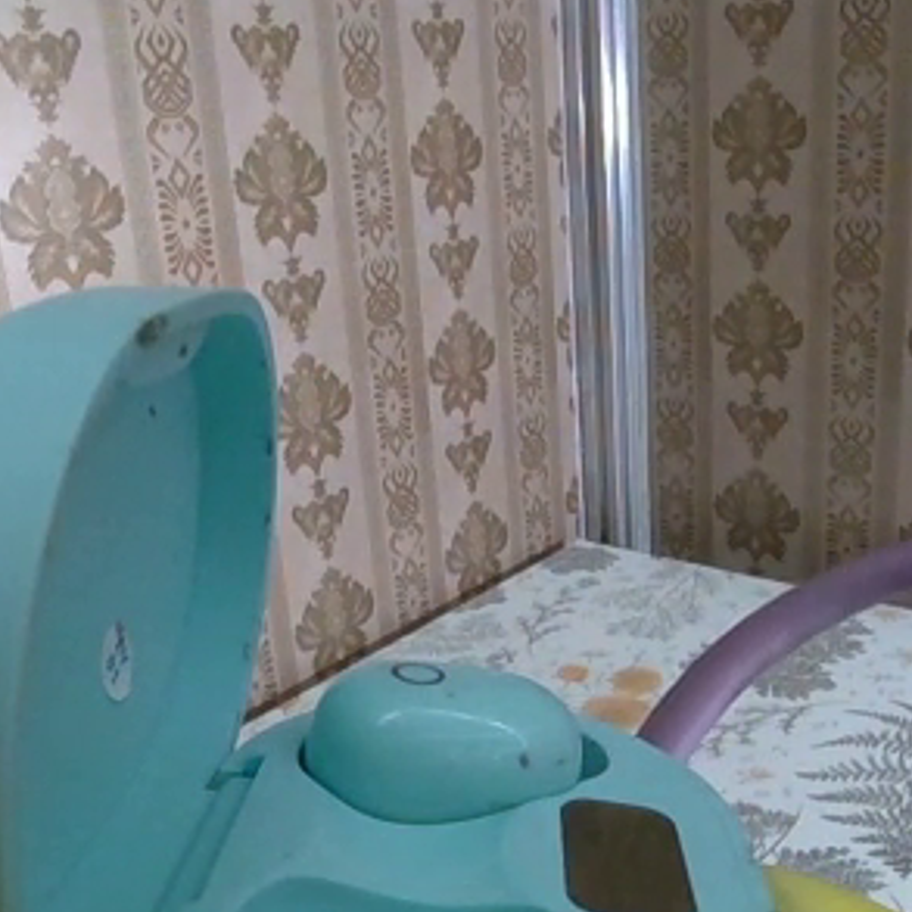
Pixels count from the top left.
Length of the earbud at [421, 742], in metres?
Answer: It's 0.020 m long.
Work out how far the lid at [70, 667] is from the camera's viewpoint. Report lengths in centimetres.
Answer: About 7.5 cm from the camera.
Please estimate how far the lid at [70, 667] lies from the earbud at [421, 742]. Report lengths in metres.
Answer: That's roughly 0.025 m.
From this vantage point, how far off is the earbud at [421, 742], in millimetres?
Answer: It's about 87 mm away.
